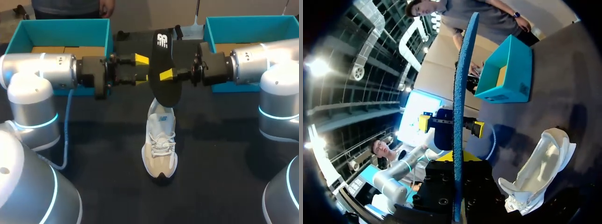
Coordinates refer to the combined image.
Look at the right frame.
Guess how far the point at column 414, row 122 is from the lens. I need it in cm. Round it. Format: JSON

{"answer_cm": 175}

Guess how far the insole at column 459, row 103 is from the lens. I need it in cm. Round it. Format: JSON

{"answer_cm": 7}

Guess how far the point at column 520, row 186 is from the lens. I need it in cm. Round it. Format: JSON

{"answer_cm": 17}

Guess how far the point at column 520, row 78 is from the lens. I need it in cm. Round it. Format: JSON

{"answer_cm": 31}

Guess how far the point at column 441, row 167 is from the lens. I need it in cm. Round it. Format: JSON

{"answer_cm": 8}

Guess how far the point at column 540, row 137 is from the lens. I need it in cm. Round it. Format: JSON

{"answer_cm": 23}

